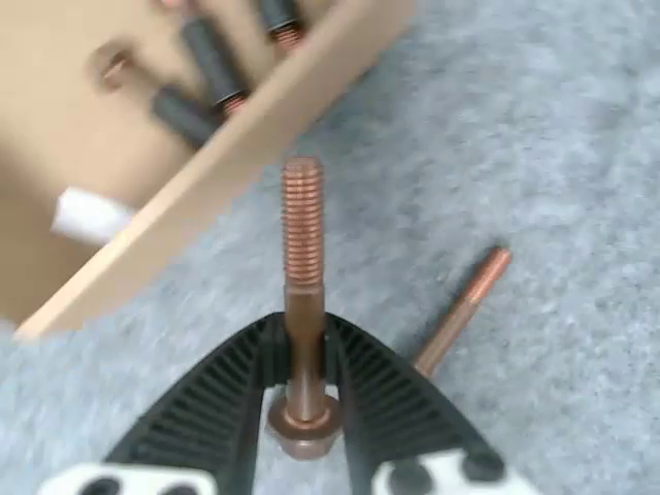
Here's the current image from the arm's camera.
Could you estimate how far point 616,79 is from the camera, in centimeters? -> Roughly 19.6 centimeters.
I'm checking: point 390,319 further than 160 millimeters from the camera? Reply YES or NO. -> YES
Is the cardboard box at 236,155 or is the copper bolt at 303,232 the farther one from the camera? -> The cardboard box, I'd say.
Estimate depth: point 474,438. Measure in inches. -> Looks like 3.2 inches.
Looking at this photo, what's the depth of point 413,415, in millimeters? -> Maybe 89 millimeters.
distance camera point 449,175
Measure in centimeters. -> The depth is 20.4 centimeters.
